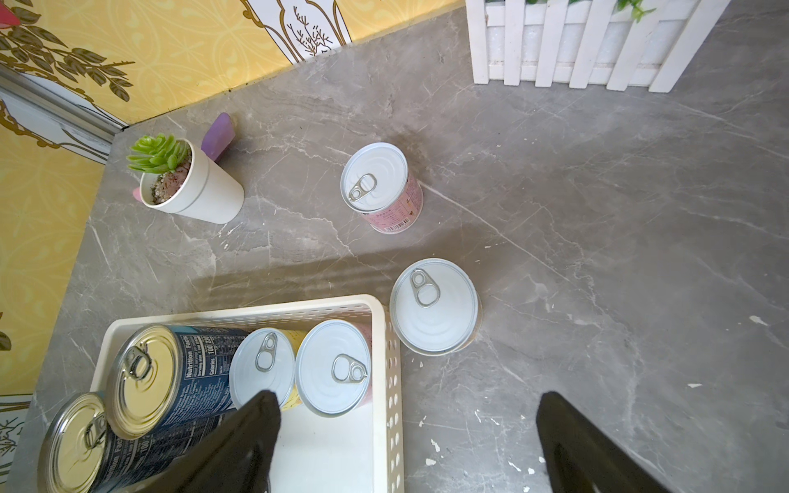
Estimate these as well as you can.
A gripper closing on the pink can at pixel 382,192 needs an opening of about 0.07 m.
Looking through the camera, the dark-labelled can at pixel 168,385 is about 0.23 m away.
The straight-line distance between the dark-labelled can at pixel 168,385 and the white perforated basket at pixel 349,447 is 0.17 m.
